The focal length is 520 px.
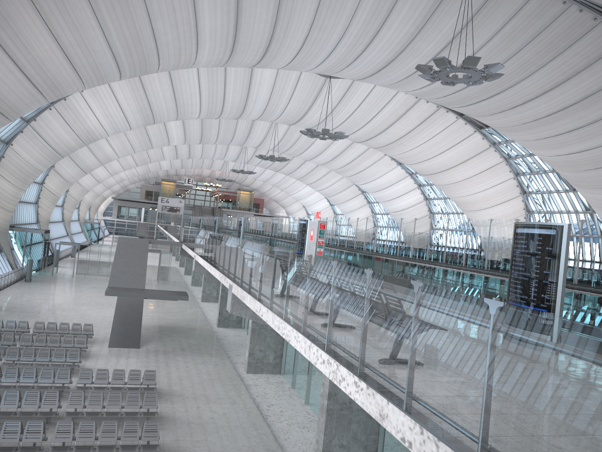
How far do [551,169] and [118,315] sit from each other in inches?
1496

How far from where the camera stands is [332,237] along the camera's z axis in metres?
24.4

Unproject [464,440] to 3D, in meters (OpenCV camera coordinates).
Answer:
(1.07, 1.41, 3.43)

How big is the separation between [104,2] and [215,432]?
1869cm

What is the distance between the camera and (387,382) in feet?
14.9

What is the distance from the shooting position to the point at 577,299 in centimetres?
853

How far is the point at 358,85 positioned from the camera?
43.9 metres

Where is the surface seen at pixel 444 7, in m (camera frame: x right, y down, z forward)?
(7.37, -11.17, 26.73)

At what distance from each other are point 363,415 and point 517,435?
37.2 ft

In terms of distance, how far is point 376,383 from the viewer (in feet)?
15.5

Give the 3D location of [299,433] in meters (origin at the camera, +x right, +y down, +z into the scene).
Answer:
(-0.05, 6.67, 16.77)

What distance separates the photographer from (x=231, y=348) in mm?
27413

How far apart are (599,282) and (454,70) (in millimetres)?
15551

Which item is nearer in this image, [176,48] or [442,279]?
[442,279]

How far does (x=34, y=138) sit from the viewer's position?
133 feet

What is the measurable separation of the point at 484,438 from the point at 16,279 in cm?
4596

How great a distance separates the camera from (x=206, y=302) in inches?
1652

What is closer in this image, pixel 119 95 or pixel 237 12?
pixel 237 12

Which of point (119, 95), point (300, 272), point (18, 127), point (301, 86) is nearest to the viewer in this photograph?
point (300, 272)

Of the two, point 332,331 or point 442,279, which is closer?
point 332,331

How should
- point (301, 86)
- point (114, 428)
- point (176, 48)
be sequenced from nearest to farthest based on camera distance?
point (114, 428), point (176, 48), point (301, 86)

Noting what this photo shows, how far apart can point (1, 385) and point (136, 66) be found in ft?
58.8

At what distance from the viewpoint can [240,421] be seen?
671 inches
